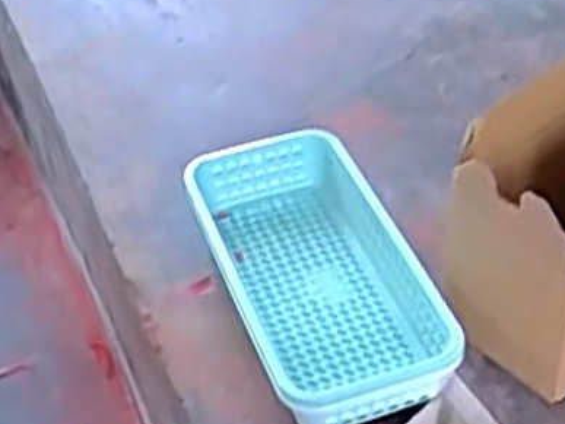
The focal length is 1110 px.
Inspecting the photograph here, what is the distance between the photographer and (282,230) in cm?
89.5

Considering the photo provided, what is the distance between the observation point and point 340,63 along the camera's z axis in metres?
1.034

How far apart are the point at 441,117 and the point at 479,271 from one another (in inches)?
11.98

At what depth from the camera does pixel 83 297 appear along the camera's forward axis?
112.0 cm

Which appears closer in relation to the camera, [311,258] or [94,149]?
[311,258]

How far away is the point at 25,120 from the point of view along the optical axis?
1150mm

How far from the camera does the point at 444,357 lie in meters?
0.719

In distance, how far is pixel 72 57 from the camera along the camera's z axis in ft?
3.483

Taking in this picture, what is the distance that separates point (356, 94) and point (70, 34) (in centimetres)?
28.7

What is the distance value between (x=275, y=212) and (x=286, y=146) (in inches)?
2.19

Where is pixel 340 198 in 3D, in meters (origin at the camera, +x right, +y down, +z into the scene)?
(0.047, -0.011, 0.895)

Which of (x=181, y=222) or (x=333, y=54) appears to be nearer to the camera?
(x=181, y=222)

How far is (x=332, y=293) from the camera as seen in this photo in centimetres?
82.8

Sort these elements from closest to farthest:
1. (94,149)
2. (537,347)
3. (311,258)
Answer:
(537,347)
(311,258)
(94,149)

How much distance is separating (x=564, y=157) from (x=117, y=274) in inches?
14.23

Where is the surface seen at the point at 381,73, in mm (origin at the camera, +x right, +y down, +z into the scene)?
(92, -128, 1026)

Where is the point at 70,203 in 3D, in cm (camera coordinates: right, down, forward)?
(-19.6, -0.7, 104.2)

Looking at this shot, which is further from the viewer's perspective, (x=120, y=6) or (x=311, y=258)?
(x=120, y=6)

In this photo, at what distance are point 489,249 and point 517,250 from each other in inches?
0.72

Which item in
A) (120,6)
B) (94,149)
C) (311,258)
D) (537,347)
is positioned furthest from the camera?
(120,6)

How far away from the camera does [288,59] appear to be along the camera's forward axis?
1.042 meters

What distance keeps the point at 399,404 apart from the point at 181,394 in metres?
0.153

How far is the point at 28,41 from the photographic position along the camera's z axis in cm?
107.2
